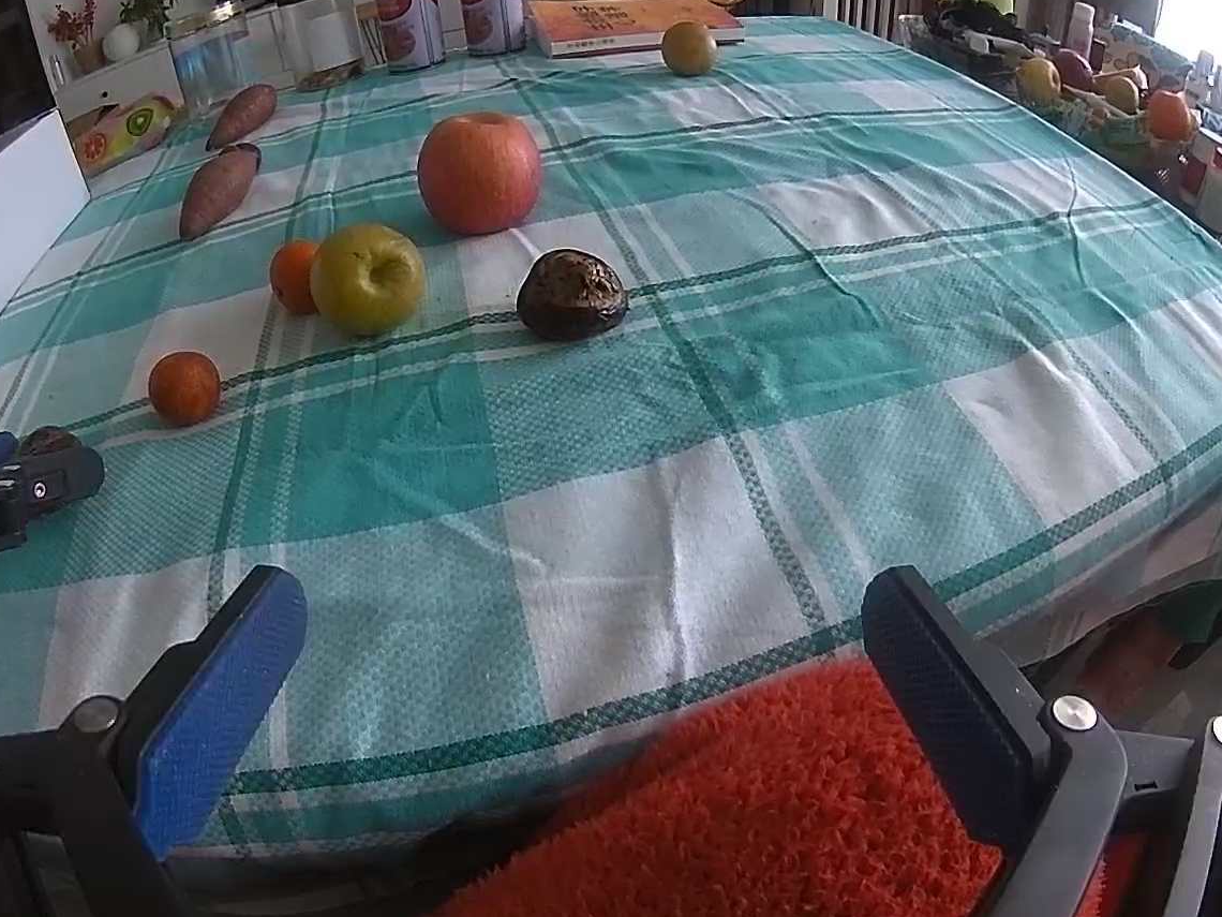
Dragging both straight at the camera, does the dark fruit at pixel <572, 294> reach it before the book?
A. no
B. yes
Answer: B.
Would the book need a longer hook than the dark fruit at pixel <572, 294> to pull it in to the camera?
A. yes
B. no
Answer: A.
